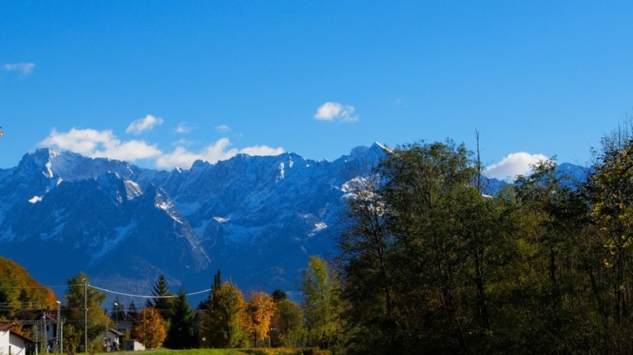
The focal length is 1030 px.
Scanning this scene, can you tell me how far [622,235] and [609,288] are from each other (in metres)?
37.0

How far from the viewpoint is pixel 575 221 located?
4719 centimetres

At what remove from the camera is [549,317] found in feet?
160

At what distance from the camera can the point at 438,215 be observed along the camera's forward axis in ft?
182

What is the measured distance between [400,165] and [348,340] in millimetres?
11306

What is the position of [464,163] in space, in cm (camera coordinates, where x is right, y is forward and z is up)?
(862, 6194, 76)

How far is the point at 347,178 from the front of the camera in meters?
67.5

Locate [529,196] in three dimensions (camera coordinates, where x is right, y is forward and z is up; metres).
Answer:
(11.10, 55.79, -1.08)

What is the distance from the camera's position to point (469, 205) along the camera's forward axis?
54.8 metres

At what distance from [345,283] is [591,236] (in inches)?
851

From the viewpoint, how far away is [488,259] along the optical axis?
54.4 metres

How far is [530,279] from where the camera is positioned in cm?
5187

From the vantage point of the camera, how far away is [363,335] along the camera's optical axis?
61496 mm

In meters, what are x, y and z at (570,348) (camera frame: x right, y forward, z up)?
(10.87, 45.44, -7.39)

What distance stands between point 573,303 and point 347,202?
67.8 feet

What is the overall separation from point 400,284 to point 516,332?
414 inches

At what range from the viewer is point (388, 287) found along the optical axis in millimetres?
59870
